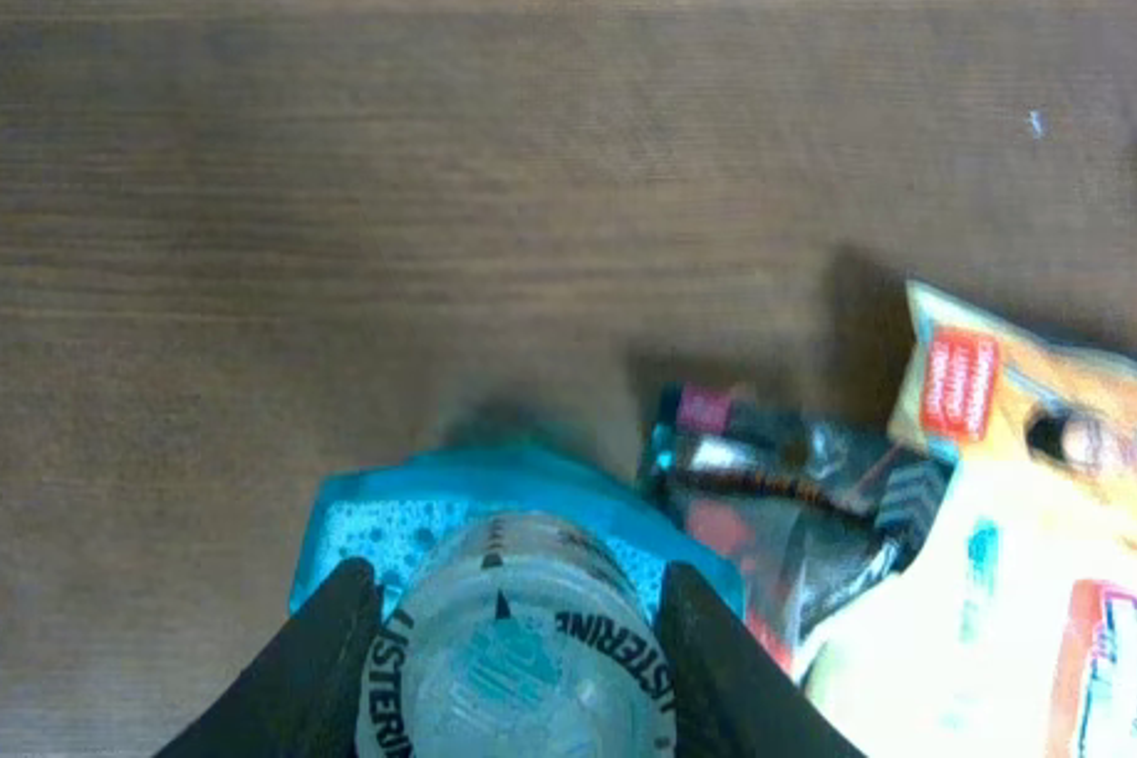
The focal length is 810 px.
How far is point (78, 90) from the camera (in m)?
0.275
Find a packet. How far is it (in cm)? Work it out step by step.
Location: (791, 489)
Opposite edges: (686, 386), (876, 581)
Apparent size = sqrt((876 - 686)**2 + (581 - 386)**2) = 272 px
Real size ~ 7.4 cm
Depth = focal length * real size / apparent size = 810 * 7.4 / 272 = 22.0 cm
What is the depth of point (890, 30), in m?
0.262
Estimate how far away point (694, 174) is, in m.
0.259
